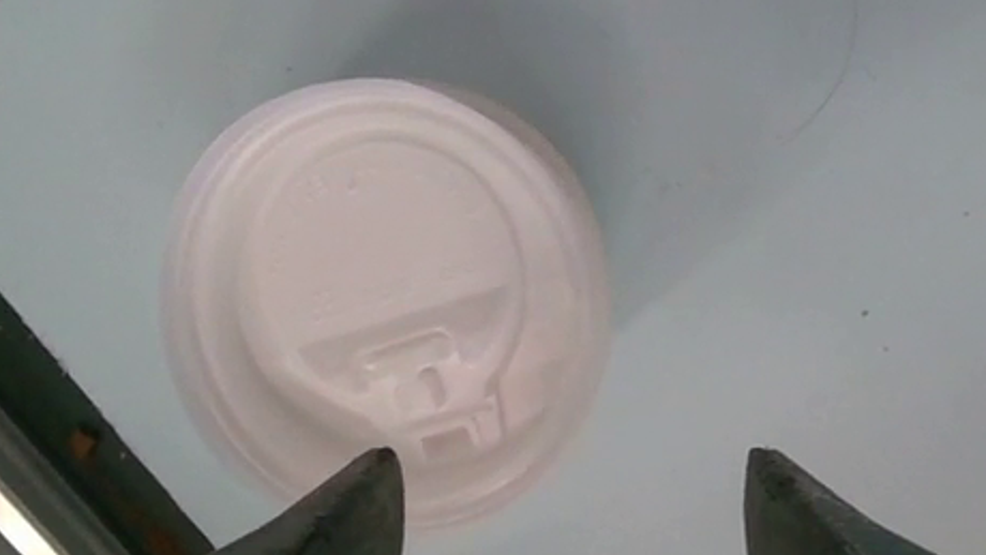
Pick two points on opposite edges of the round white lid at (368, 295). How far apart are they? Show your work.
Actual size ≈ 9.2 cm
Opposite edges: (170, 256), (608, 343)
Size in pixels = √((608 − 170)² + (343 − 256)²) = 447 px
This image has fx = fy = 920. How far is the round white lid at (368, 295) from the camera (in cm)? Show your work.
Depth = focal length × actual size ÷ size in pixels = 920 × 9.2 ÷ 447 = 18.9 cm
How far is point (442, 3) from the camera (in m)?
0.21
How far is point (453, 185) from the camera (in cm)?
18.1
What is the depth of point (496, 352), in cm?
19.8
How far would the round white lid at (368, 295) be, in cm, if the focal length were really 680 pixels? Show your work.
Depth = focal length × actual size ÷ size in pixels = 680 × 9.2 ÷ 447 = 14.0 cm
